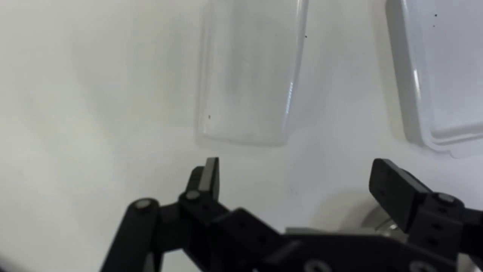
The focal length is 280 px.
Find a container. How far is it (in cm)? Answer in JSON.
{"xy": [254, 28], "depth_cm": 27.9}
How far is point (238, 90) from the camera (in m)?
0.293
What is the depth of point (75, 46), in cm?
30.6
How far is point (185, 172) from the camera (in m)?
0.317
